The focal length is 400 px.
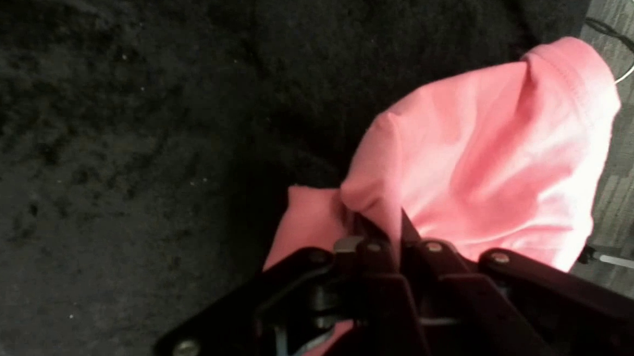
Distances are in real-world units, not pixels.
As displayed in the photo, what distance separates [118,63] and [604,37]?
1.630 m

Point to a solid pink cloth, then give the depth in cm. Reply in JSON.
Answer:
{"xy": [492, 163], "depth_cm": 18.1}

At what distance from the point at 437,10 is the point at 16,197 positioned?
20.6 centimetres

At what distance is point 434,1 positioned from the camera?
19.1 centimetres

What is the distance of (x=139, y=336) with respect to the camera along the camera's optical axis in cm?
20.2

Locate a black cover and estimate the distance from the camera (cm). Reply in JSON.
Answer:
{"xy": [122, 141], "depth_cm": 16.9}

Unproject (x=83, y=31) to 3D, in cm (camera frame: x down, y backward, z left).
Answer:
(-5.7, -15.3, 9.1)

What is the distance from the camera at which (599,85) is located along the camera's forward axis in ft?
0.584

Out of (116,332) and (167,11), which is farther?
(116,332)

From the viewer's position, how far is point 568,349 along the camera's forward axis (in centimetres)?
10.3

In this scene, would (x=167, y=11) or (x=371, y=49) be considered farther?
(x=371, y=49)

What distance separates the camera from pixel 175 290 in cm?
20.0

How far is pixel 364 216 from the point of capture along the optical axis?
0.155m

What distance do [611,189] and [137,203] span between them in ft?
6.126

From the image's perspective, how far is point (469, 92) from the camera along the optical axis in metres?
0.174

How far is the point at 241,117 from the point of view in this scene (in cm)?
18.1

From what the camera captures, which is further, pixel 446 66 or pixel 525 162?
pixel 446 66

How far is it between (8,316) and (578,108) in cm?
27.1

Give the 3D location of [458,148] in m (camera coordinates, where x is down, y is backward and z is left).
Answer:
(-0.013, -0.177, -0.062)
